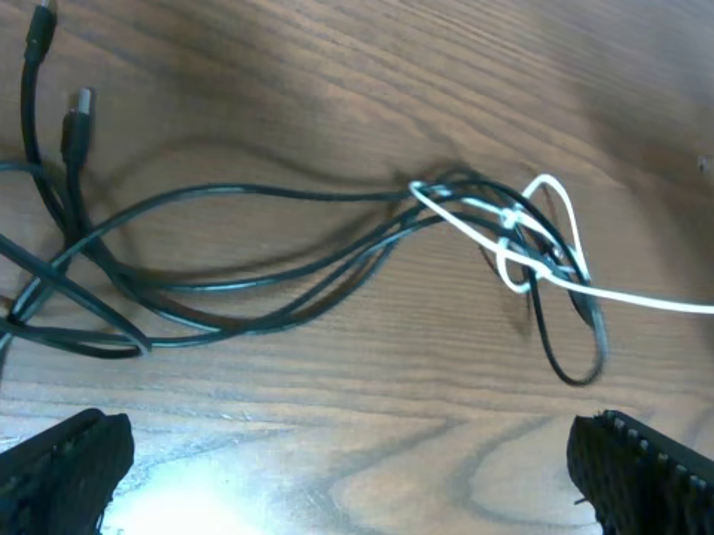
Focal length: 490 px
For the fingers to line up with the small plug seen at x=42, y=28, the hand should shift 147 mm left.
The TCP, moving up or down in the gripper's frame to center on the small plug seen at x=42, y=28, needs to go 75 mm up.
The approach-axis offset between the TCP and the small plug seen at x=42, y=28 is 181 mm.
